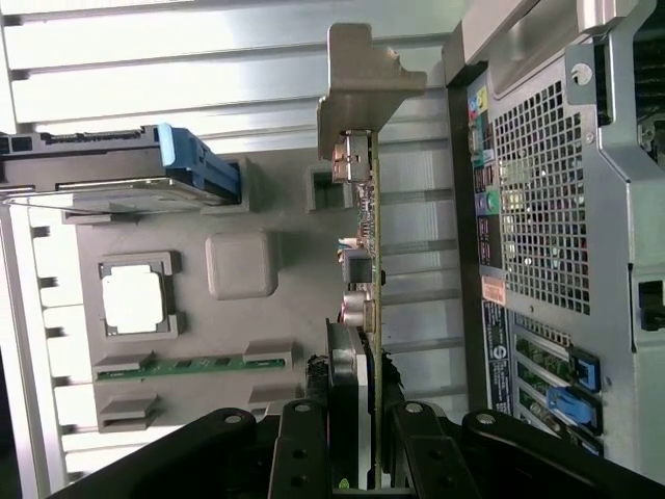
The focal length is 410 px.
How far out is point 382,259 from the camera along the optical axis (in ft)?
1.071

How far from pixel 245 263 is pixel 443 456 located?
0.117 meters

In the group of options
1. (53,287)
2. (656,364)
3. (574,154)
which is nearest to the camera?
(656,364)

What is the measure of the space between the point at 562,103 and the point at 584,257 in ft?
0.239

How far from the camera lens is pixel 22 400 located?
0.324m

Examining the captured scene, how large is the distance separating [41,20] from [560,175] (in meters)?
0.381

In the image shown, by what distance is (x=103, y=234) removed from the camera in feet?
1.016

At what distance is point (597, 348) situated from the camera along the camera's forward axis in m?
0.182

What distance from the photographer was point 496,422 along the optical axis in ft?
0.329

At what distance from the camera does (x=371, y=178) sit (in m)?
0.128

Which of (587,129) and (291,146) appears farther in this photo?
(291,146)

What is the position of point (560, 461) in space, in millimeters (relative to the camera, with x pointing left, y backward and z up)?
(-47, -84, -43)

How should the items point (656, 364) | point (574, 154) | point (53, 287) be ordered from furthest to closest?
point (53, 287) > point (574, 154) > point (656, 364)

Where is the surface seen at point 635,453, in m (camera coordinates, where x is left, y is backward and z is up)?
(-0.124, -0.166, -0.082)

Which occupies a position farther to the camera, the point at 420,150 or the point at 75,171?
the point at 420,150

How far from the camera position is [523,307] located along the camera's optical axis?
0.814ft

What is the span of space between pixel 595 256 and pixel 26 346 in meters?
0.394

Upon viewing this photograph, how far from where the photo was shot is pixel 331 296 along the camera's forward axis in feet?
1.055

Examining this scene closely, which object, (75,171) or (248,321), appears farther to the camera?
(248,321)

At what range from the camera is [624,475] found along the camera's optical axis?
0.256 ft

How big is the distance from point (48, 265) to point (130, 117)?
133 millimetres

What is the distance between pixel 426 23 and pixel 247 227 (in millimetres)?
209

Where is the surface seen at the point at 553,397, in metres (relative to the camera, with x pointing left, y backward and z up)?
(-0.114, -0.209, -0.074)
